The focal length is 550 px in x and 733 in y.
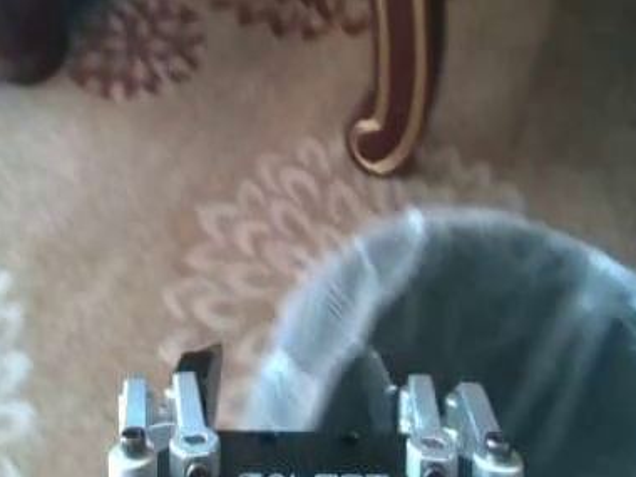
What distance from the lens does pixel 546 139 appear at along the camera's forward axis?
31.13 inches

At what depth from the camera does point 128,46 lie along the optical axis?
85.0 cm

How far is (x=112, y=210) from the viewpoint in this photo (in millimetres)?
660

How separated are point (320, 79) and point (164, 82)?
0.240 meters

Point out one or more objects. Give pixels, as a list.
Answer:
- table leg [404,34]
- bin [511,318]

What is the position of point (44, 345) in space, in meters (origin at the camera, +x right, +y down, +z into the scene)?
(-0.290, 0.085, 0.557)

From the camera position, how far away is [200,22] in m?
0.898

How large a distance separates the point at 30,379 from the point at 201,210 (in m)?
0.240

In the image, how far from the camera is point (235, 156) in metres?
0.729

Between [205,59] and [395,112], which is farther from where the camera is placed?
[205,59]

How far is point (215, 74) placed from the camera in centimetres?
82.5

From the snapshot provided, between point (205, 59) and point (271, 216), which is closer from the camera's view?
point (271, 216)

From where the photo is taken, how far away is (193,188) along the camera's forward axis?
69.1cm

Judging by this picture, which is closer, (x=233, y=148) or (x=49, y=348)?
(x=49, y=348)

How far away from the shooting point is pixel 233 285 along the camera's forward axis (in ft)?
2.033

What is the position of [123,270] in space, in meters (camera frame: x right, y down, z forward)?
(-0.226, 0.027, 0.613)

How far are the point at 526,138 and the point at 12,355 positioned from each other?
685 millimetres

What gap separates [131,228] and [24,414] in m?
0.199
